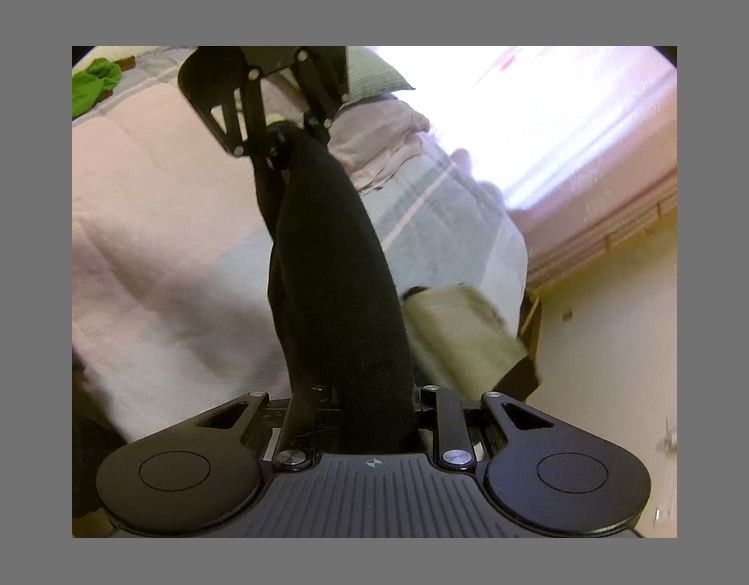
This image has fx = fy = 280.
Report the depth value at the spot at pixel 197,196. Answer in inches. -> approx. 21.4 inches
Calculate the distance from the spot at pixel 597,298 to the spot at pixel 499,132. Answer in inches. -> approx. 51.6 inches
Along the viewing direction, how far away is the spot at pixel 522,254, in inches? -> approx. 43.3 inches
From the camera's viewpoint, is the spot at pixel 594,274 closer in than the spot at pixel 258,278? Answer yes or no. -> no
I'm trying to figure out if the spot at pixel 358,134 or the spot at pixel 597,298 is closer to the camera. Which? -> the spot at pixel 358,134
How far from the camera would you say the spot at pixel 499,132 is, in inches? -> approx. 51.9 inches
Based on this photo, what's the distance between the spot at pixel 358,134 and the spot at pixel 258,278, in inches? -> approx. 19.4 inches
